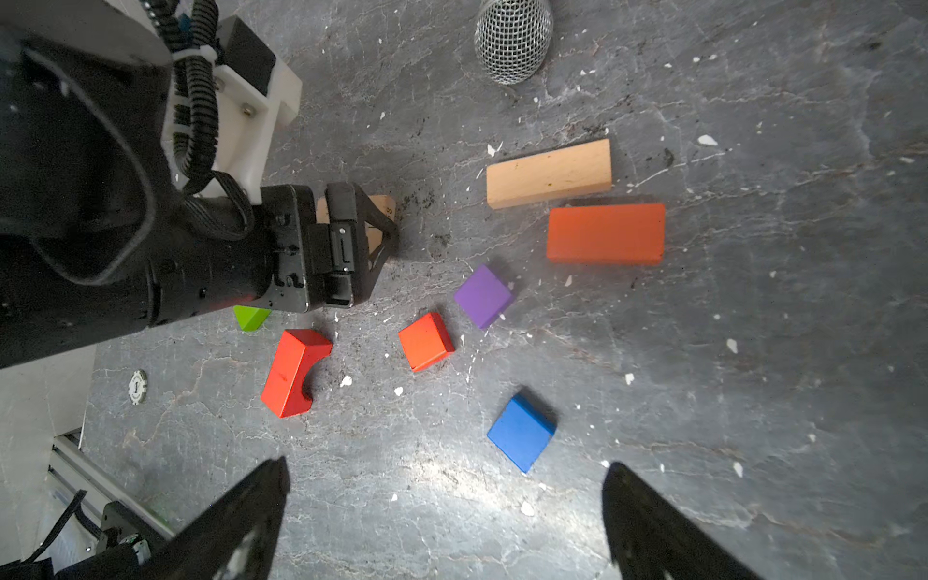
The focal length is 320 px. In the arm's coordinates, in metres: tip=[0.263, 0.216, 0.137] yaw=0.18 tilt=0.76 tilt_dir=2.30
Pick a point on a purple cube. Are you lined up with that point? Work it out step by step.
Purple cube: pixel (484, 296)
Spot straight below the gripper: (524, 409)
Gap right in the image: about -0.024 m
Gap up in the image: about 0.065 m
Image right, in the arm's axes = (cos(yaw), sin(yaw)) = (cos(0.18), sin(0.18)) = (0.984, 0.179)
Image up, in the arm's axes = (-sin(yaw), cos(yaw)) = (-0.179, 0.984)
Move = gap right * image right + gap up * image up = -0.024 * (0.984, 0.179) + 0.065 * (-0.179, 0.984) = (-0.035, 0.060) m
Target = tip + move = (0.263, 0.216) + (-0.035, 0.060) = (0.228, 0.276) m
Distance to move = sqrt((-0.035)^2 + 0.060^2) = 0.069 m
Lined up (within 0.02 m)? 0.069 >= 0.02, so no
